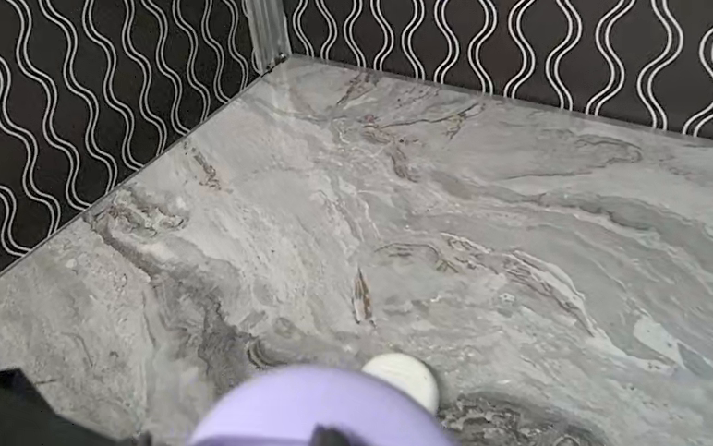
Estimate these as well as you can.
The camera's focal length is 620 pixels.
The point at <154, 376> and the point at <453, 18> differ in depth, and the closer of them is the point at <154, 376>.
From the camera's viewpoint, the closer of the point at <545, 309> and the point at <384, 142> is the point at <545, 309>.
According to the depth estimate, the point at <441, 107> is 68 centimeters from the camera.
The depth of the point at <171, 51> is 71 centimeters.
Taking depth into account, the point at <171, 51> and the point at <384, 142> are 28 centimeters apart.
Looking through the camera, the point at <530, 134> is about 63 centimeters away.
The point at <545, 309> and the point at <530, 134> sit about 21 centimeters from each other.
